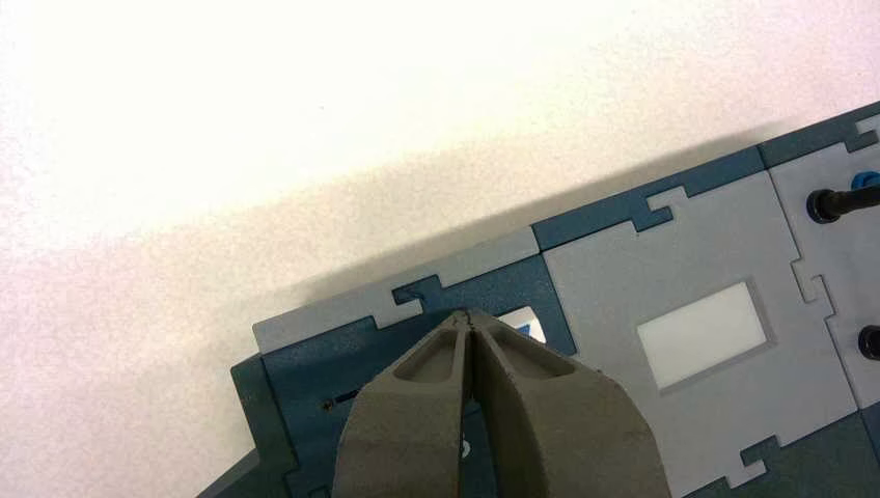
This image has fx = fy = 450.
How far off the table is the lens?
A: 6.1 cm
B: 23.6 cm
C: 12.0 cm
B

